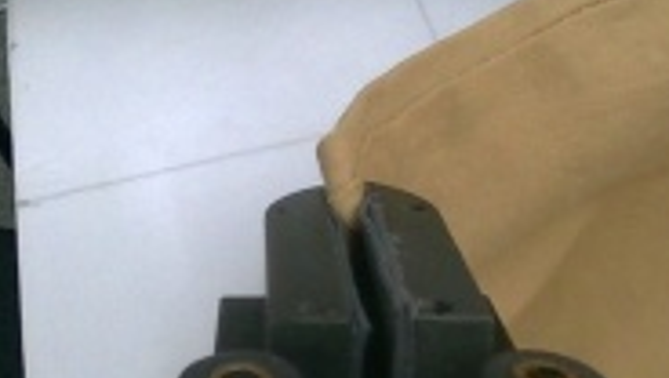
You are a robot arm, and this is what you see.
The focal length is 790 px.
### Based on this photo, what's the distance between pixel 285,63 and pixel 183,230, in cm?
5.2 centimetres

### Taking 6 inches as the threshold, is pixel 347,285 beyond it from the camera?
no

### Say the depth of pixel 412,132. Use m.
0.145 metres

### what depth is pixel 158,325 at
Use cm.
16.2 centimetres

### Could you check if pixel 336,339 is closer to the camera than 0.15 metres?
yes

